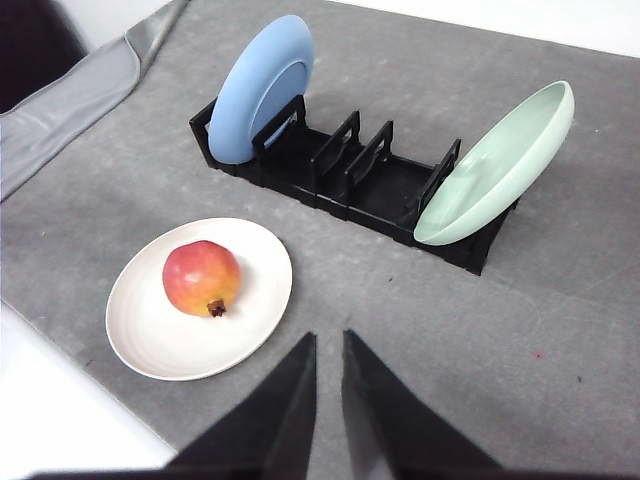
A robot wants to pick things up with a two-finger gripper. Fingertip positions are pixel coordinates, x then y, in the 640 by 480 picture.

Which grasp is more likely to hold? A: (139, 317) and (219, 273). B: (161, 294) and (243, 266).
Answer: B

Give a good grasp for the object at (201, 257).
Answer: [[164, 302], [240, 257]]

